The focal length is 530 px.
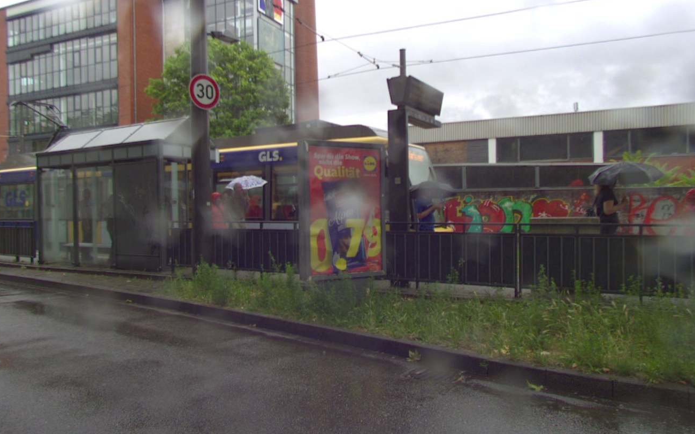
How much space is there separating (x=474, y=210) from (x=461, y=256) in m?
9.79

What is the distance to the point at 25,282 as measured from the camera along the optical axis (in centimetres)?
1114

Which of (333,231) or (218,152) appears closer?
(333,231)

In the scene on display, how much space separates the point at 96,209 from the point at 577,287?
9439mm

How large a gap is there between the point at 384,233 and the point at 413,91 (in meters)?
2.25

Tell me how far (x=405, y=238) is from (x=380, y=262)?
624 mm

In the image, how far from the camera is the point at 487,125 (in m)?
23.3

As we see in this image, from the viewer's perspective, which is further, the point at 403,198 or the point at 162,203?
the point at 162,203

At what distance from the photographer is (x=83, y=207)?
41.5 feet

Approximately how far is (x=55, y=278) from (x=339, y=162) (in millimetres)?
7300

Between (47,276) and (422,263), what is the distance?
8.40m

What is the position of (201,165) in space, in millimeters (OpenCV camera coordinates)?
(-3687, -1270, 13295)

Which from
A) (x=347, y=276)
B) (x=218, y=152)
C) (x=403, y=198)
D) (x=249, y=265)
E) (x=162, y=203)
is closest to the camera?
(x=347, y=276)

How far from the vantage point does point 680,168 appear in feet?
67.7

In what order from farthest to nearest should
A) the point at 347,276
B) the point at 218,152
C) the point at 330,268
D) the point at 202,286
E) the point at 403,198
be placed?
the point at 218,152, the point at 202,286, the point at 403,198, the point at 330,268, the point at 347,276

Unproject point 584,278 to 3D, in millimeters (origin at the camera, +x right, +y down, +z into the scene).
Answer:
(3003, 755, 6973)

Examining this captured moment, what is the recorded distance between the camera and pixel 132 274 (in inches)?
411

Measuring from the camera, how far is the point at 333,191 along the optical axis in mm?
7288

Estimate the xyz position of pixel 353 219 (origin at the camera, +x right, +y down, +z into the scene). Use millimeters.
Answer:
(86, 33, 7473)

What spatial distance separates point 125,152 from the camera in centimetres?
1074

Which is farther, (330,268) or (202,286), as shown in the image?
(202,286)

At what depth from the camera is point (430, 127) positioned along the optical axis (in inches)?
374

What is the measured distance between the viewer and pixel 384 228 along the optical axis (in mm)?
7762
